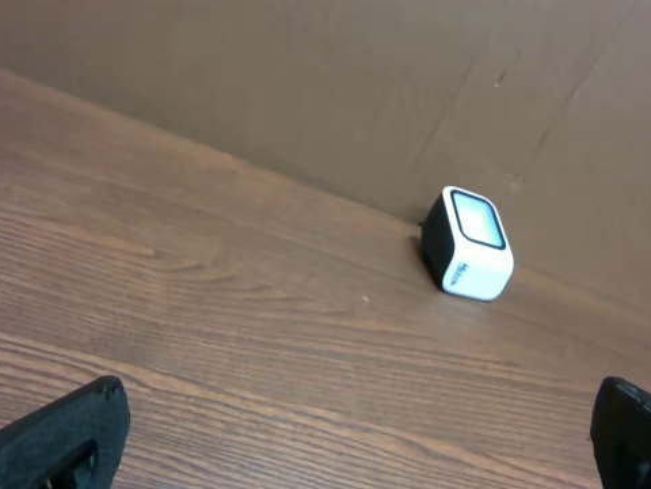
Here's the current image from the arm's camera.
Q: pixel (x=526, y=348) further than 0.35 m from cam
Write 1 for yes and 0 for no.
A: 1
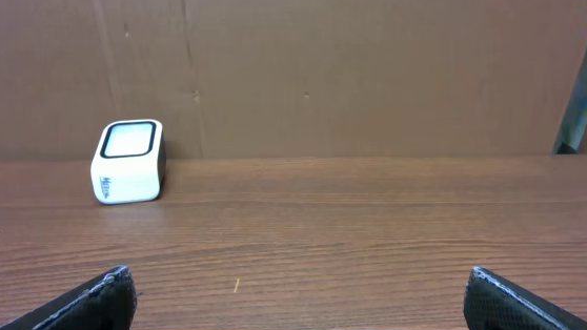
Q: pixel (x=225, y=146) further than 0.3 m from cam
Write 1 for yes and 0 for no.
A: 1
